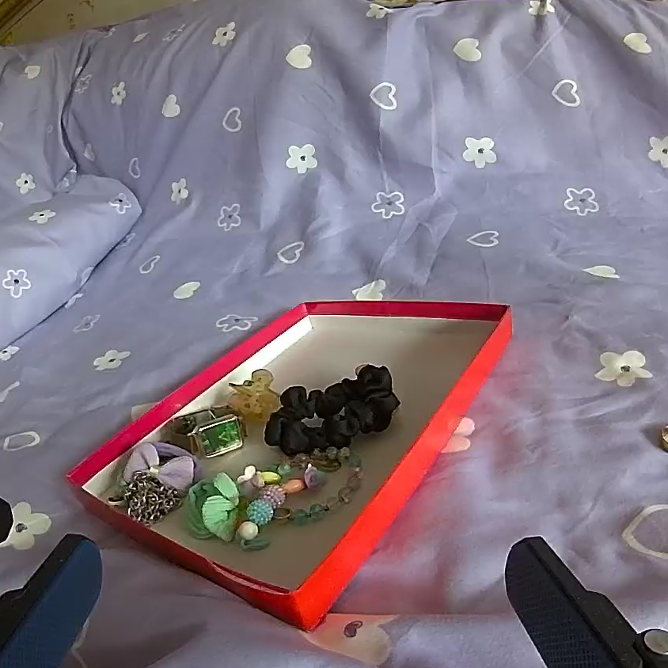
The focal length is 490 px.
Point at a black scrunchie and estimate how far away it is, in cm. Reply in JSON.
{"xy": [358, 406], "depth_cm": 29.1}
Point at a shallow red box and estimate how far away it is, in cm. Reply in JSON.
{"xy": [441, 349], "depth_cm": 36.8}
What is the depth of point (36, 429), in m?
0.413
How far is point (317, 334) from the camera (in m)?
0.462
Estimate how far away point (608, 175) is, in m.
0.455
